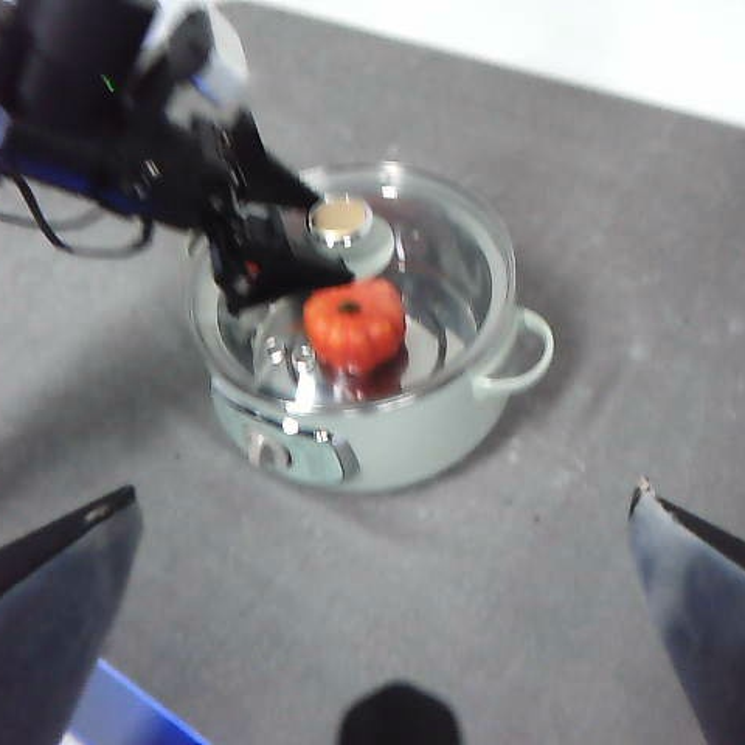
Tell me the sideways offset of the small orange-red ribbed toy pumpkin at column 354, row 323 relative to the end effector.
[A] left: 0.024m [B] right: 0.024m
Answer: [A] left: 0.024m
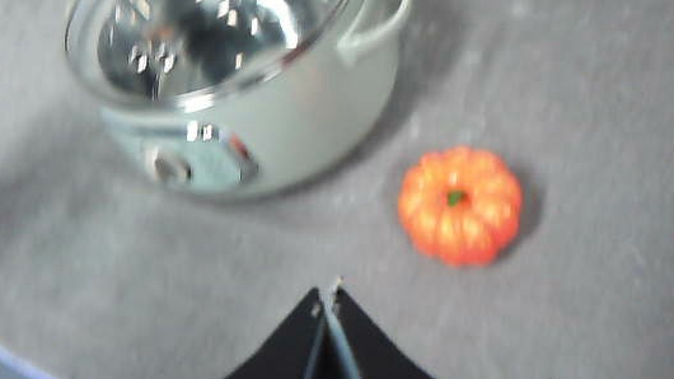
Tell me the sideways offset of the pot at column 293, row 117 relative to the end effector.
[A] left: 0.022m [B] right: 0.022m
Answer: [A] left: 0.022m
